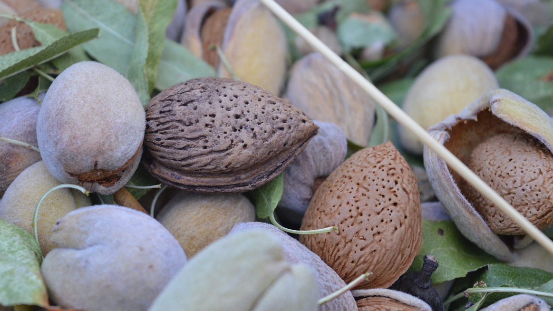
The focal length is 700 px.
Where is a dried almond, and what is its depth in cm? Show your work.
Position in the image: (222, 136)
Opposite edges: (145, 138), (315, 132)
Apparent span = sqrt((315 - 145)^2 + (138 - 132)^2) = 170 px
Physical span: about 3.4 cm
Distance from the camera = focal length * physical span / apparent span = 700 * 3.4 / 170 = 14.0 cm
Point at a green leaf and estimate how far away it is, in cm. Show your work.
Position in the image: (449, 252)
Opposite edges: (422, 239), (489, 283)
Apparent span = sqrt((489 - 422)^2 + (283 - 239)^2) = 80 px
Physical span: about 1.8 cm
Distance from the camera = focal length * physical span / apparent span = 700 * 1.8 / 80 = 15.8 cm
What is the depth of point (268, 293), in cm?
11.0
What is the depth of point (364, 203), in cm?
14.1
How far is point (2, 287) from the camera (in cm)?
12.0
